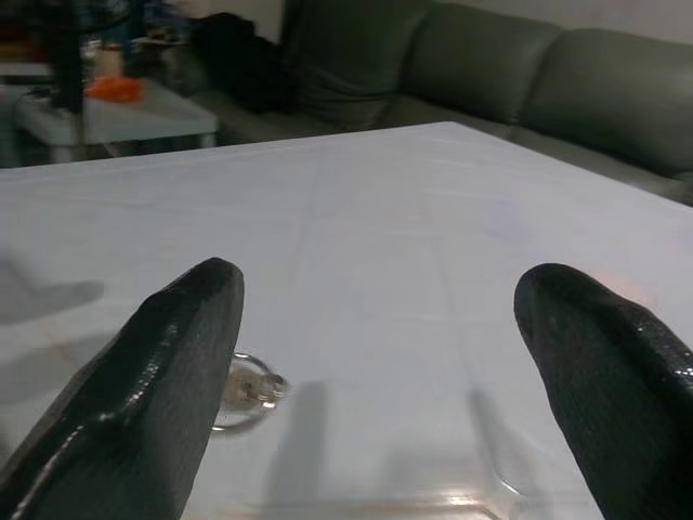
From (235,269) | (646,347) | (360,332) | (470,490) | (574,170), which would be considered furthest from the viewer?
(574,170)

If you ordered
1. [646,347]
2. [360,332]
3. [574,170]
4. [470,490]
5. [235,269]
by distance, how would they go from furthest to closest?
[574,170] → [360,332] → [470,490] → [235,269] → [646,347]

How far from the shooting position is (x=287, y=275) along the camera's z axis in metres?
0.280

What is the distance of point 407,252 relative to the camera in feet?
1.107

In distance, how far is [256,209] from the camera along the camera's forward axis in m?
0.350

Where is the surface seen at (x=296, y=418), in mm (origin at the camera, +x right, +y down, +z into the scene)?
(-22, 68, 188)

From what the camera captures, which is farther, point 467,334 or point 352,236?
point 352,236

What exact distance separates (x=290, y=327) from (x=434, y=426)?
0.089 m

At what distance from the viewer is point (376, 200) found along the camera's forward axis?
16.38 inches

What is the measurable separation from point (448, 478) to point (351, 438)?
1.67 inches

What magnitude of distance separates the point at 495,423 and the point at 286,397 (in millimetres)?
99

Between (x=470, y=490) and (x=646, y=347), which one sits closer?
(x=646, y=347)

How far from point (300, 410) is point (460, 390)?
0.083 meters

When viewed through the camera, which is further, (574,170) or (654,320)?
(574,170)

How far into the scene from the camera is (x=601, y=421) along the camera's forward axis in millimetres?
73

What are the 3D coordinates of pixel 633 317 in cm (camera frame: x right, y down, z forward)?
(4.6, 0.9, 7.1)

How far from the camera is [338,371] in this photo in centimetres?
21.7

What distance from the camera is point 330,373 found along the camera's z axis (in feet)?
0.705

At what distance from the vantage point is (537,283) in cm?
9.5

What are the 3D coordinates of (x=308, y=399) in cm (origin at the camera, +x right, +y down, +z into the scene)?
(-1.8, 6.3, 19.8)

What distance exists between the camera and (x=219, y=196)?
1.177 ft

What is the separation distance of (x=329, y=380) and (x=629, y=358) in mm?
158

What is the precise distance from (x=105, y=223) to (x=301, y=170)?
206 millimetres
